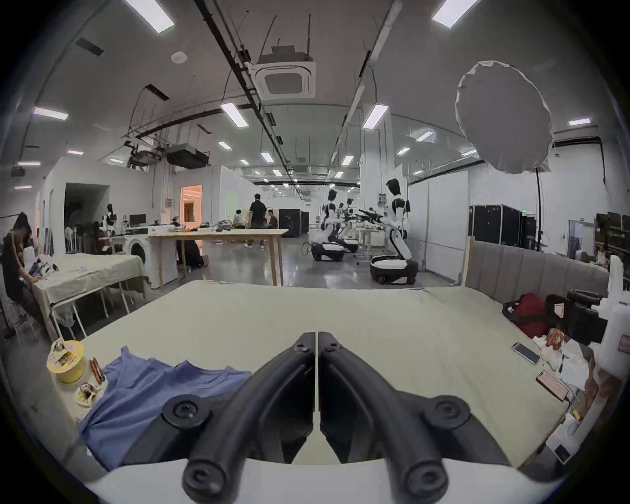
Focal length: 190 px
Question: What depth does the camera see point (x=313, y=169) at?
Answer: 828 centimetres

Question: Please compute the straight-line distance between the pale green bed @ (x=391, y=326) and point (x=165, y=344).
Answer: 87 centimetres

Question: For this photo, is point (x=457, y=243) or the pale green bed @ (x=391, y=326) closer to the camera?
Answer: The pale green bed @ (x=391, y=326)

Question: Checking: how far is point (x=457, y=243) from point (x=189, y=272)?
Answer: 449 centimetres

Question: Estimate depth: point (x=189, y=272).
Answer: 281 centimetres

